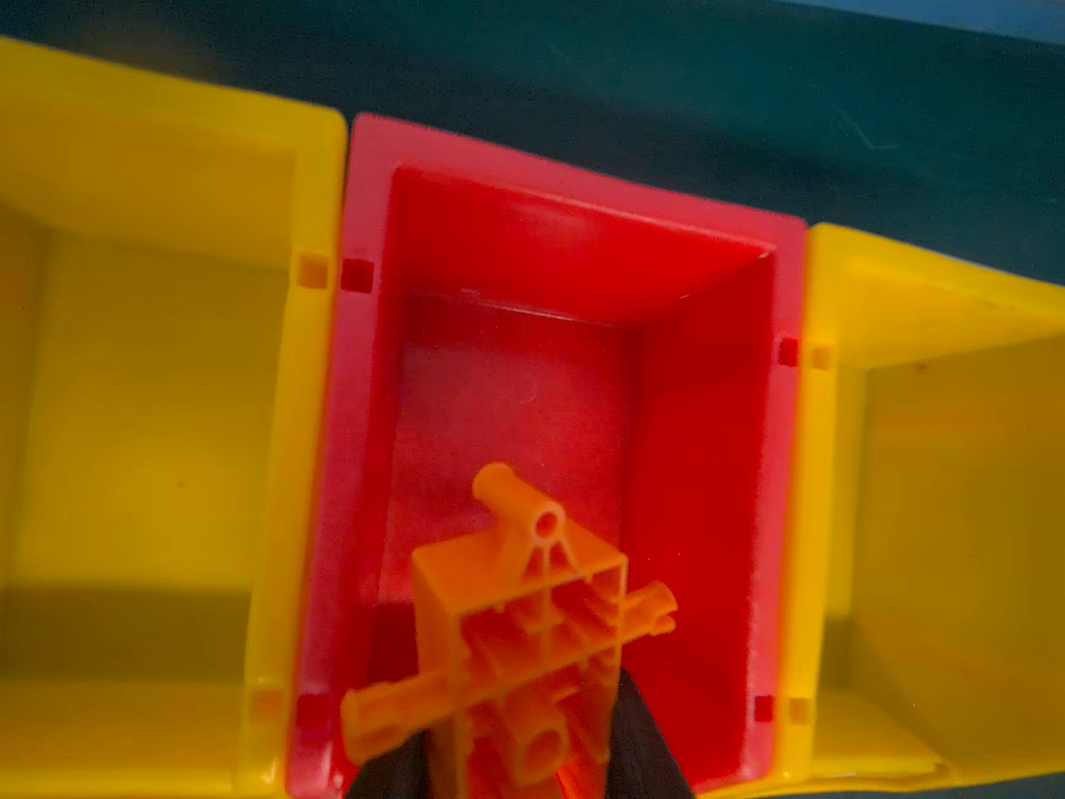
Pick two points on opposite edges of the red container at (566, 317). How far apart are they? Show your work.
Real size: about 12.3 cm
Edges: (322, 455), (786, 498)
Apparent size = sqrt((786 - 322)^2 + (498 - 455)^2) = 466 px
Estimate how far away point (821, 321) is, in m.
0.131
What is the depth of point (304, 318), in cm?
10.6
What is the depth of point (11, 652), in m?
0.152
